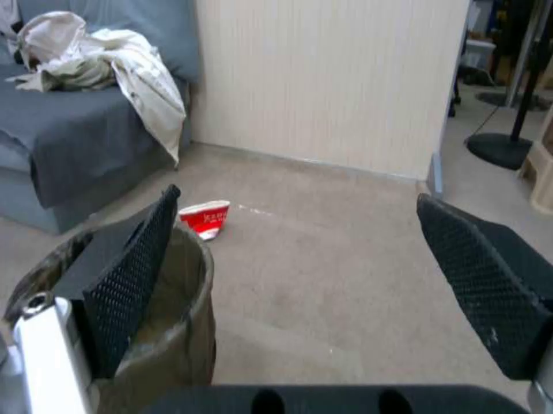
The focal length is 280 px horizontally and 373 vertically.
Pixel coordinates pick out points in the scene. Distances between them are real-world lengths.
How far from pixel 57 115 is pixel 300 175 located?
2.954 feet

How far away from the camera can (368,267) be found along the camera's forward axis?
85.1cm

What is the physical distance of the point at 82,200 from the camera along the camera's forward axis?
93.2cm

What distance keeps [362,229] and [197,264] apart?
681mm

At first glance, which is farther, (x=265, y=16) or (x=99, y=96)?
(x=265, y=16)

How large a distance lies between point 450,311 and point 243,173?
34.86 inches

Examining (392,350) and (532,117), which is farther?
(532,117)

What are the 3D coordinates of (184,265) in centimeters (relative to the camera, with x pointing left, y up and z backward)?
(16.8, -7.7, -50.5)

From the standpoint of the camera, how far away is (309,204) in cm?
110.5

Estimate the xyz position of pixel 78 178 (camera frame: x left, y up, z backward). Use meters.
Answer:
(0.630, 0.072, -0.877)

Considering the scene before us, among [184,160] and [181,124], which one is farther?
[184,160]

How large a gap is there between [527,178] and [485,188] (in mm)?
287

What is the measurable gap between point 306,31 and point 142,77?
2.246 ft

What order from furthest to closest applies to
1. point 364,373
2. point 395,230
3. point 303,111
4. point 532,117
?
point 532,117 → point 303,111 → point 395,230 → point 364,373

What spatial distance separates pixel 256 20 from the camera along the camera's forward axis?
123.8 centimetres

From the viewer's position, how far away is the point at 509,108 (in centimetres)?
237.7

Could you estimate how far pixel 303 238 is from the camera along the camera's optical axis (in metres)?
0.944

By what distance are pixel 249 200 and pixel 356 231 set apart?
16.44 inches

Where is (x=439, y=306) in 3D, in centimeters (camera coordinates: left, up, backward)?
(-42.7, -19.4, -73.9)

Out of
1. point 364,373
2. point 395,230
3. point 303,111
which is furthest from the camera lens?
point 303,111

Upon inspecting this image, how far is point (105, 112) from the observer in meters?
0.946

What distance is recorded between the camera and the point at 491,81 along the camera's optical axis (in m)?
2.976

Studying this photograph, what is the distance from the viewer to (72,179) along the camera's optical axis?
0.860 meters
